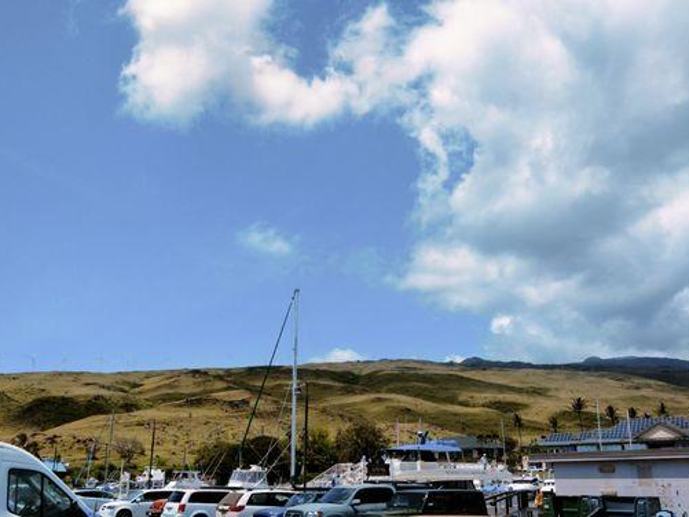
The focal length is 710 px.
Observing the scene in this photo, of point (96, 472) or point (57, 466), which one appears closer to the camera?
point (57, 466)

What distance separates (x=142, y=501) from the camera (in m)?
33.0

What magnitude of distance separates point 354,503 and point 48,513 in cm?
1419

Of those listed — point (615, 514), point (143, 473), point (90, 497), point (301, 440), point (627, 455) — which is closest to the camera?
point (615, 514)

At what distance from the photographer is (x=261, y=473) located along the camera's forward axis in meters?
43.4

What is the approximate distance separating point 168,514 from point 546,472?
56142 millimetres

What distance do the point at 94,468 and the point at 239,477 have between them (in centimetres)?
3792

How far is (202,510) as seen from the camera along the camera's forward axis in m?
29.4

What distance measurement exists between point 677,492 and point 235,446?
5229 centimetres

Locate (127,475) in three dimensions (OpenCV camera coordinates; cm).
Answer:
(-1388, 1386, 4609)

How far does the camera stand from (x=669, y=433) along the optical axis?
4000 centimetres

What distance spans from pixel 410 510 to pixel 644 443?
24.3m

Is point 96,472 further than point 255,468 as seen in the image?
Yes

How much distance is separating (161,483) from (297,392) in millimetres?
13191

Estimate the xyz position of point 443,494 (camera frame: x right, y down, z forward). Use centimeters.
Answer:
(293, 697, 2104)

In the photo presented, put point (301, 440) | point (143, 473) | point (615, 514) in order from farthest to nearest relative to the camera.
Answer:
point (301, 440) > point (143, 473) > point (615, 514)

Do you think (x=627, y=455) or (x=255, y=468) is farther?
(x=255, y=468)

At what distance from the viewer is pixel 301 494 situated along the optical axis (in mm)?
27190

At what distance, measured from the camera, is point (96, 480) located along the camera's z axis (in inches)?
2645

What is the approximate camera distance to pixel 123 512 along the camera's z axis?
32267 millimetres

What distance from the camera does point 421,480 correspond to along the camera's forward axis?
39.1 m

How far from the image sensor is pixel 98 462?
256 ft

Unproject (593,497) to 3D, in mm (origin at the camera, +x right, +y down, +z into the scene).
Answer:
(8939, 8573, 25445)
